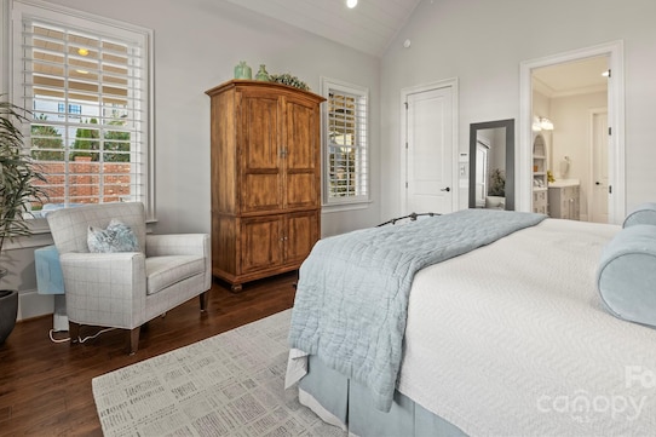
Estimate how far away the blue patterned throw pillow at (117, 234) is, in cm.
243.9
